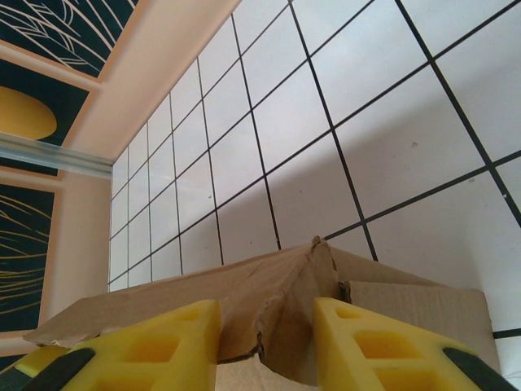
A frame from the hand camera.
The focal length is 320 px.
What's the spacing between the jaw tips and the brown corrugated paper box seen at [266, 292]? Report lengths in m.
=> 0.007m
